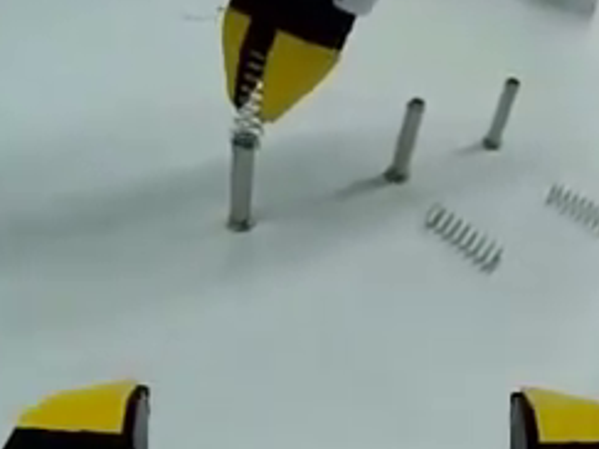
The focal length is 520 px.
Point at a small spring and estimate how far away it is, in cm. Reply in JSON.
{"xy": [442, 220], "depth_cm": 32.4}
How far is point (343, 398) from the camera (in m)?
0.214
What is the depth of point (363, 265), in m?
0.285
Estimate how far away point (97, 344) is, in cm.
21.4
